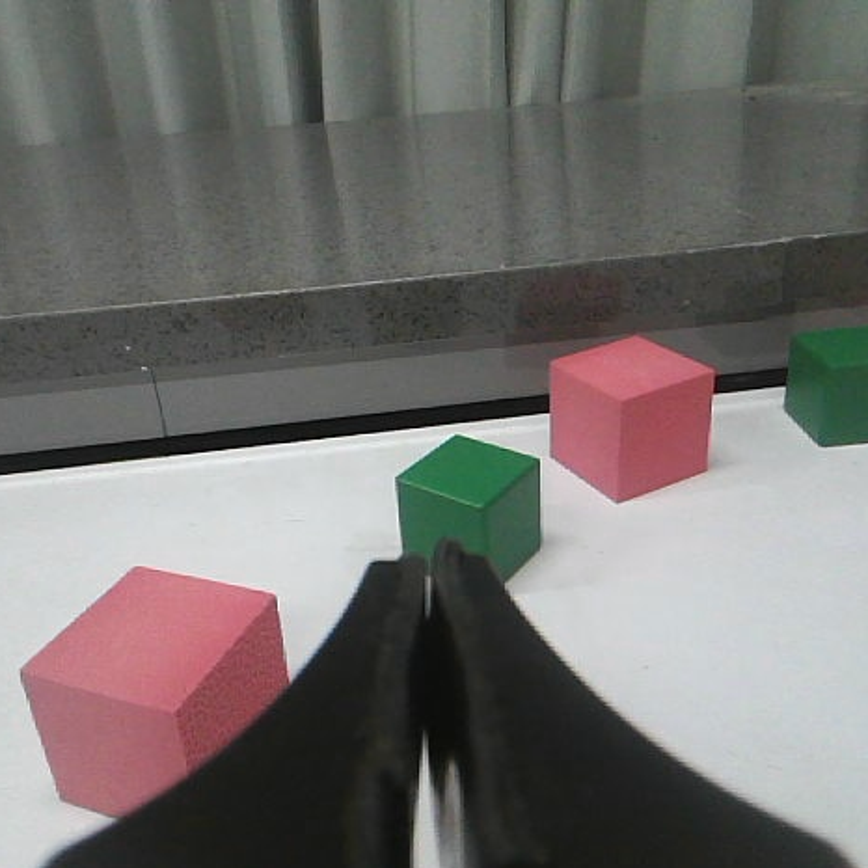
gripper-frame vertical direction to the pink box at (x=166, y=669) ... down
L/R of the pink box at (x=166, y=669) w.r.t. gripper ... left
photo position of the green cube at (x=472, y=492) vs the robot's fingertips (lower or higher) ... higher
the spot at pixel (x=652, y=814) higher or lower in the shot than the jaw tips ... lower
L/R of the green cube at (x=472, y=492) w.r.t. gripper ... right
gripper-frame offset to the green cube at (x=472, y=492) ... 2.4 cm to the right; 10.1 cm down; 26.2 cm forward
